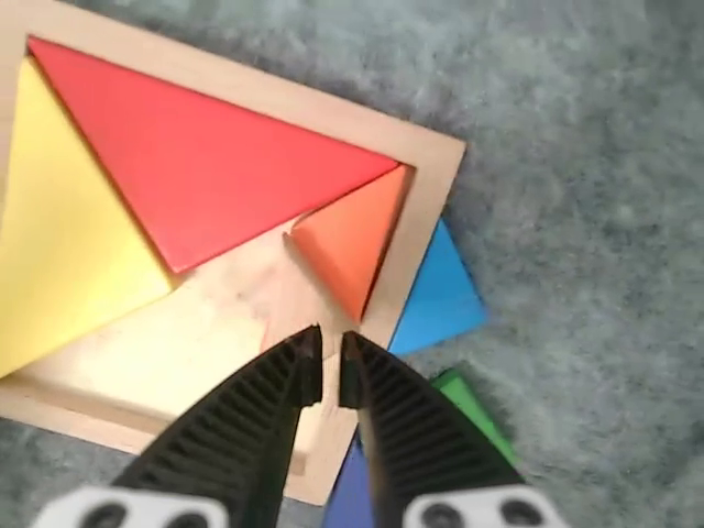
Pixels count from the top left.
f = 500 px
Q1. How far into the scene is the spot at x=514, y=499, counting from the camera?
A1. 7.5cm.

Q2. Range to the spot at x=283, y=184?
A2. About 13.2cm.

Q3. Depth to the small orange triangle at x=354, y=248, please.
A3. 13.6cm from the camera.

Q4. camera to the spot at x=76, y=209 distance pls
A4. About 13.6cm from the camera.

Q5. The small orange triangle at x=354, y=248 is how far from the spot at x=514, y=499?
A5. That's roughly 7.6cm.

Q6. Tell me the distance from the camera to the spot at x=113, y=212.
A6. About 13.5cm from the camera.

